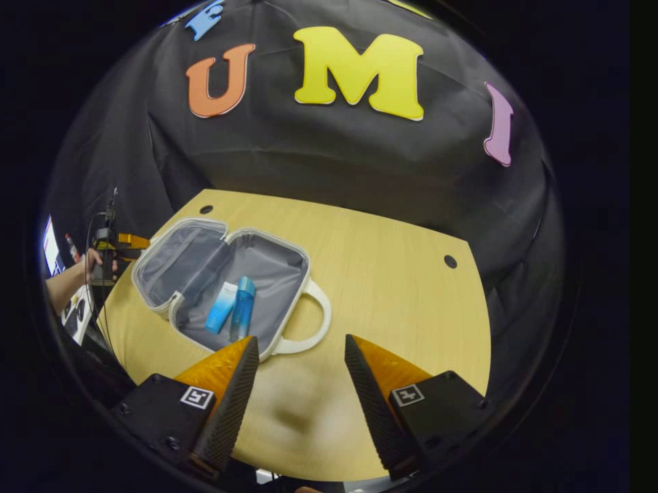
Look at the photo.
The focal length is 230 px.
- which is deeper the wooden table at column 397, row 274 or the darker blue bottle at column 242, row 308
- the wooden table
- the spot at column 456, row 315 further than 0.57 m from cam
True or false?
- false
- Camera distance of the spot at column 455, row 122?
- 0.402 m
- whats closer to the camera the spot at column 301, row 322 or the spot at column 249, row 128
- the spot at column 301, row 322
